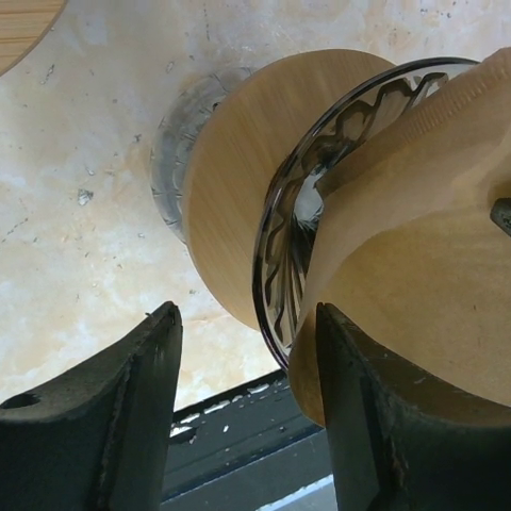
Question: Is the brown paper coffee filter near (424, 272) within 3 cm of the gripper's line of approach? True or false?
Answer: false

